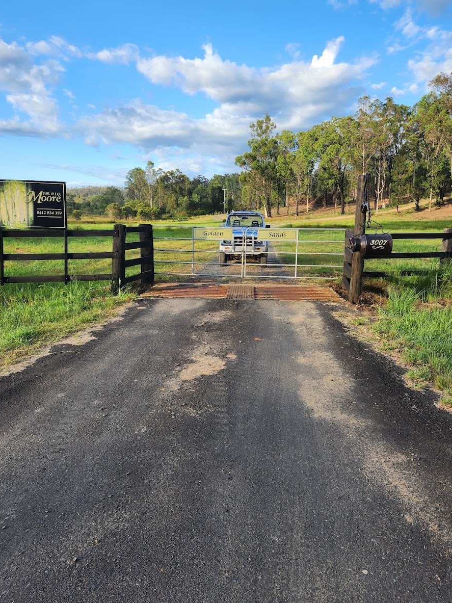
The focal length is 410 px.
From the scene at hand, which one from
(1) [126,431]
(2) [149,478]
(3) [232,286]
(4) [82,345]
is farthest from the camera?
(3) [232,286]

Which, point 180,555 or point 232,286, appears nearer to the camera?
point 180,555

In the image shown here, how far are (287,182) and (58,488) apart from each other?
2666 inches

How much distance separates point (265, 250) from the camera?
13634 mm

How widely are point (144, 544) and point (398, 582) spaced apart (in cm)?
138

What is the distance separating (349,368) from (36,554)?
13.0 feet

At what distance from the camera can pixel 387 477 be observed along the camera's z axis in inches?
120

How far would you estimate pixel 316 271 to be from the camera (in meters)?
13.6

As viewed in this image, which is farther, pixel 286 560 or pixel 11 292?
pixel 11 292

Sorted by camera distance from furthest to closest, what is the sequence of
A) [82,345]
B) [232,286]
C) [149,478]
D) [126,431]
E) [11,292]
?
1. [232,286]
2. [11,292]
3. [82,345]
4. [126,431]
5. [149,478]

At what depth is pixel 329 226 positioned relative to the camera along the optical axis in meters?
41.2

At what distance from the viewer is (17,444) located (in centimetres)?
340

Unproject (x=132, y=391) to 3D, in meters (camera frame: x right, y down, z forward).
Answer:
(-1.01, 0.97, 4.41)

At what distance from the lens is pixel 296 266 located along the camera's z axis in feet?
35.7

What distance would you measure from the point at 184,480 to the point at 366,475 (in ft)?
4.35

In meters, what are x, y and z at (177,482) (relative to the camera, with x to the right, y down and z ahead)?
(-0.35, 1.28, 2.92)

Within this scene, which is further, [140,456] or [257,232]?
[257,232]

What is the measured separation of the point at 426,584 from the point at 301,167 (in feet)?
204

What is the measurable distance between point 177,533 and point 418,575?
133cm

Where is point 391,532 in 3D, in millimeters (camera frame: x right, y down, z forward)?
(998, 1391, 2544)

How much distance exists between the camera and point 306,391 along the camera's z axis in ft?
14.9

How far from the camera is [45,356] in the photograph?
17.9ft

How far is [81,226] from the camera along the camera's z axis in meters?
46.4
